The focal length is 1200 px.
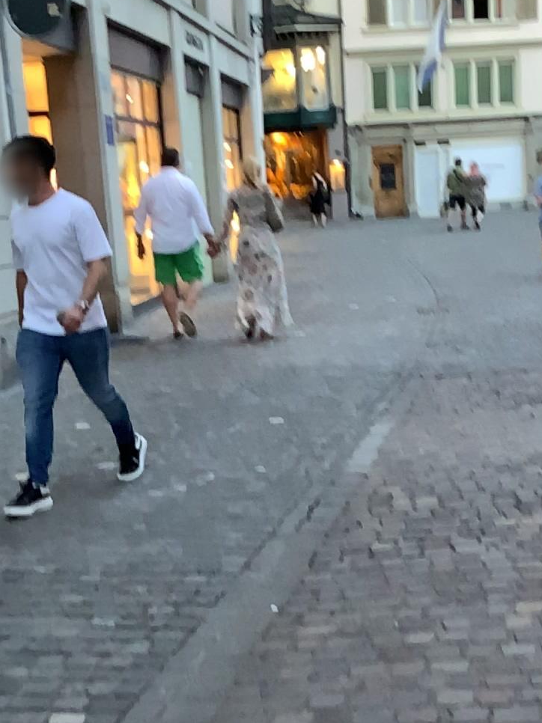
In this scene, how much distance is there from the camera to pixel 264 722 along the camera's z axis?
3.08 m

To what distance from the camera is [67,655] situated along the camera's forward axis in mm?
3644

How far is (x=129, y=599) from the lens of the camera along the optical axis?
4.11 metres

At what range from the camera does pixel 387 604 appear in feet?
12.5

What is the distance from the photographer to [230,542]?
4652 mm

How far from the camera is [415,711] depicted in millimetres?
2999
